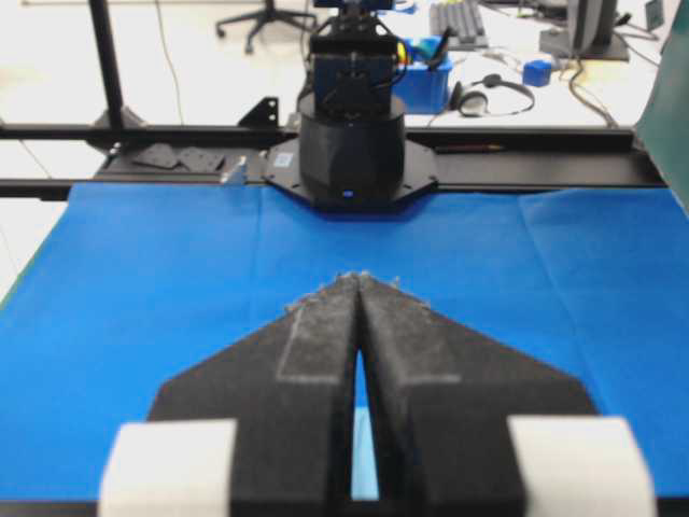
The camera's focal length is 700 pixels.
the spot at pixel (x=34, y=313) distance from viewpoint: 21 inches
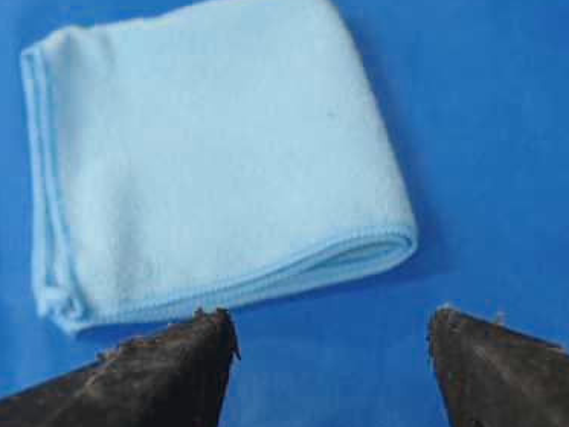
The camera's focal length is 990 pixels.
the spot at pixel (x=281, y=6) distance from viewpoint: 17 inches
